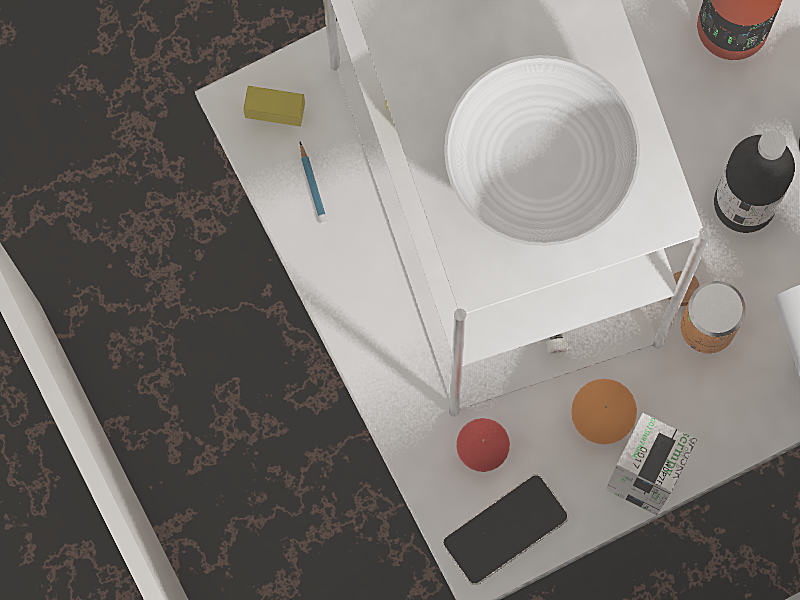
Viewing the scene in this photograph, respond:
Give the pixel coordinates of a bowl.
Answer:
[542, 150]

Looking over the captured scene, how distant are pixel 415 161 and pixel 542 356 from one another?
652 mm

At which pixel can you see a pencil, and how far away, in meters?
[313,186], 3.768 meters

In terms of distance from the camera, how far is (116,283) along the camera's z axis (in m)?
4.50

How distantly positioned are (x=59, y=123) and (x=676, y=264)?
45.70 inches

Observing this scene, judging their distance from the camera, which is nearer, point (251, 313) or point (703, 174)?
point (703, 174)

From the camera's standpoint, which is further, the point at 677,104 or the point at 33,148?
the point at 33,148

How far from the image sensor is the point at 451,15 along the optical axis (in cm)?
315.7

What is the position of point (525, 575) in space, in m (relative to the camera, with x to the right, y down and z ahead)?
(0.148, 0.324, 3.688)

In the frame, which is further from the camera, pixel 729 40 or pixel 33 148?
pixel 33 148

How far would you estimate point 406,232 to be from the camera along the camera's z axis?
3758 mm

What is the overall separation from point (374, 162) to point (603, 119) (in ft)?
2.28

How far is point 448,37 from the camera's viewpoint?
3153mm

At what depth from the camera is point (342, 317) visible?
147.50 inches

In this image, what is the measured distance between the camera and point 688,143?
3783 millimetres

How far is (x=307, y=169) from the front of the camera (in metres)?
3.77

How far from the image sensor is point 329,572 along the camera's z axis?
4.42m

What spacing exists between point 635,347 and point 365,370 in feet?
1.06

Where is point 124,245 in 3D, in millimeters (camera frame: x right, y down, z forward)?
(-396, -78, 4510)
